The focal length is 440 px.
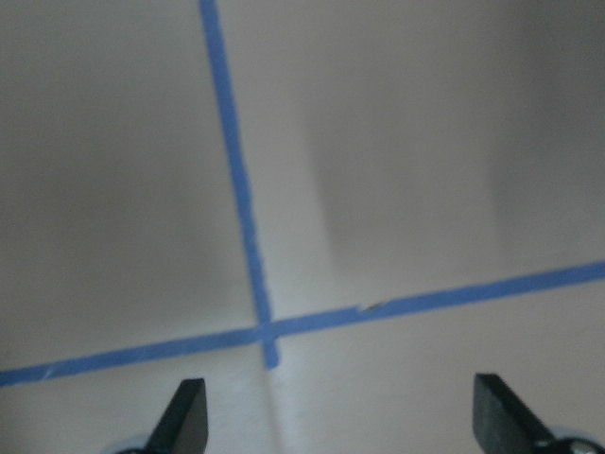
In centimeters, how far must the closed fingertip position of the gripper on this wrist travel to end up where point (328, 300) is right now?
9.2

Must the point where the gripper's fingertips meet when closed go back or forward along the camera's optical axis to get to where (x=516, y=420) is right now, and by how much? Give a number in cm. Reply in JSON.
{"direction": "back", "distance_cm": 4.5}

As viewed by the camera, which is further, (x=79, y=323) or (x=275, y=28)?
(x=79, y=323)

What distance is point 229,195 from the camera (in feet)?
0.814

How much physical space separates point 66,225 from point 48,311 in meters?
0.055

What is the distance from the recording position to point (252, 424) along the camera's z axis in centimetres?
26.3

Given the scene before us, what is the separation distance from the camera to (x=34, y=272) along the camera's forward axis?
264 millimetres

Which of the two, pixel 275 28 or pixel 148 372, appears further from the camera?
pixel 148 372

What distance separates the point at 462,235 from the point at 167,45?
192 mm

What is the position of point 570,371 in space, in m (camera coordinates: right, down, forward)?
(0.149, 0.081, 0.245)

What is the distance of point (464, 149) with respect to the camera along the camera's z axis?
235mm

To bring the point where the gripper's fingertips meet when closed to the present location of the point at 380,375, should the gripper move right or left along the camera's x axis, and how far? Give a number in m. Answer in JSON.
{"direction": "right", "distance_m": 0.032}

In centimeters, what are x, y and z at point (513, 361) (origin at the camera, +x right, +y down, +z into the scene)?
(11.7, 7.6, 24.6)

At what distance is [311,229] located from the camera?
24.7cm

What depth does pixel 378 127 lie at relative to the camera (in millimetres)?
237

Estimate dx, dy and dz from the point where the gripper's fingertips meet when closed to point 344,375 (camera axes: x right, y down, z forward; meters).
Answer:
(0.011, 0.028, 0.095)

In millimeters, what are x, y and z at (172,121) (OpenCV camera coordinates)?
(-74, -59, 246)

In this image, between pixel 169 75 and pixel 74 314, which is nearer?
pixel 169 75

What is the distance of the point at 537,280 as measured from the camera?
0.788ft

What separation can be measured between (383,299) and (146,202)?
146mm

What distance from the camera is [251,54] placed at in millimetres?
238

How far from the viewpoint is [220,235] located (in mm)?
251

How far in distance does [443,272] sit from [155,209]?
16.7cm

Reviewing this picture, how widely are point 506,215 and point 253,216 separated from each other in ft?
0.453

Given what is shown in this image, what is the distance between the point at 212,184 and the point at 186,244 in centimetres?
3.8
